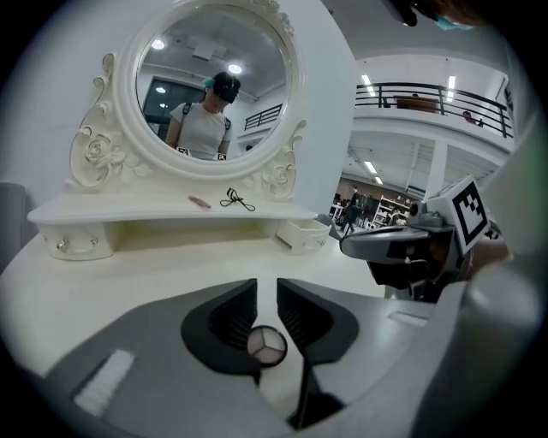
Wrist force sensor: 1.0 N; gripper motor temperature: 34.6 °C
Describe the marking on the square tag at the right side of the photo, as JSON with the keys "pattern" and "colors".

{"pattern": "blocky fiducial marker", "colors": ["black", "white"]}

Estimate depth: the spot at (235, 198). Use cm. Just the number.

32.5

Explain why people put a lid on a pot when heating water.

A lid traps heat and steam, so the water boils sooner and uses less energy.

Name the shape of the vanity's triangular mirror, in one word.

Round

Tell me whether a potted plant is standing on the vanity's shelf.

No, there isn't one.

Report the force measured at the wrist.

The wrist force sensor reads 1.0 N.

